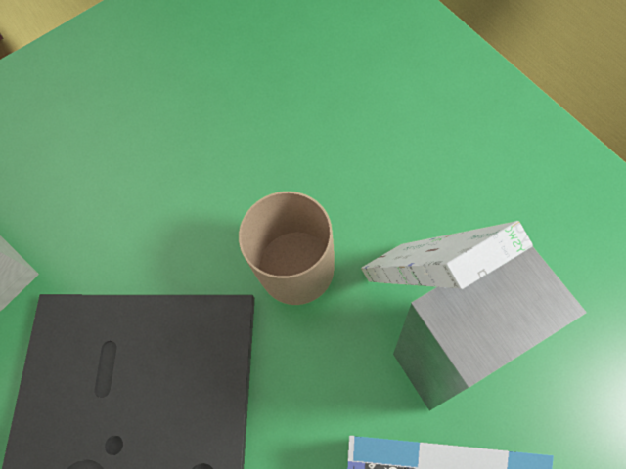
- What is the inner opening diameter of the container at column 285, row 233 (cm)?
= 7.5
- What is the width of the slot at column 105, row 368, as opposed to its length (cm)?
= 1.5
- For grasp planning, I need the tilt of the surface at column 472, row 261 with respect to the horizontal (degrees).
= 21
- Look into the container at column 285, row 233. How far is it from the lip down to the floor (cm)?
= 8.5
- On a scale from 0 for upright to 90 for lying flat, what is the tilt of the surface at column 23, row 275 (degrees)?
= 0
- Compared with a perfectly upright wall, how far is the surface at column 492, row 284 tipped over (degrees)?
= 90
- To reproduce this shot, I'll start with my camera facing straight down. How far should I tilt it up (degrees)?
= 22
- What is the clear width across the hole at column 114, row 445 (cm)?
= 1.7
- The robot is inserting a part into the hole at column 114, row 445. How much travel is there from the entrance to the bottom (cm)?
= 0.8
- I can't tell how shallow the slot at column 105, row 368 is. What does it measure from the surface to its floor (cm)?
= 0.5
